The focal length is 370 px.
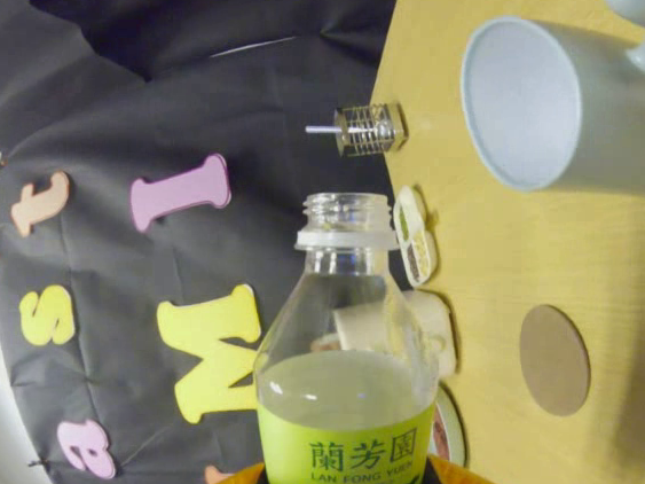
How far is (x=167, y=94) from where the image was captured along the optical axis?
92.3 centimetres

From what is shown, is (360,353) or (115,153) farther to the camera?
(115,153)

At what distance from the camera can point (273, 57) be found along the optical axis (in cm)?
90.0

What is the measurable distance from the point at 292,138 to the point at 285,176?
114mm

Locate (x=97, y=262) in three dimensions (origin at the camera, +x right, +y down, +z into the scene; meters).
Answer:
(-0.600, 0.029, 0.855)

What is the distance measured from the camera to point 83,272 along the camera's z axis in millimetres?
855

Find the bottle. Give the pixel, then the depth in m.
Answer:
(345, 429), 0.085 m

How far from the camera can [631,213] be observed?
0.140 meters

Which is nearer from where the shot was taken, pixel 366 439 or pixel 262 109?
pixel 366 439

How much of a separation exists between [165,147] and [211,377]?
2.266 ft

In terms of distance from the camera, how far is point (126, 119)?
922mm

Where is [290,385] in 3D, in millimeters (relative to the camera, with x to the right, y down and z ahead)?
(-9, 45, 94)

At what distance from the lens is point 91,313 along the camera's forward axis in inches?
32.84

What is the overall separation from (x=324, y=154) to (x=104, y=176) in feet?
2.012

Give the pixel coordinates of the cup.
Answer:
(595, 103)

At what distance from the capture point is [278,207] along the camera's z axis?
2.796 feet

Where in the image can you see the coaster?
(555, 358)

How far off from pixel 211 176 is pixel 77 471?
3.783 feet

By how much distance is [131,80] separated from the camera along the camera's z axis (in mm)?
885
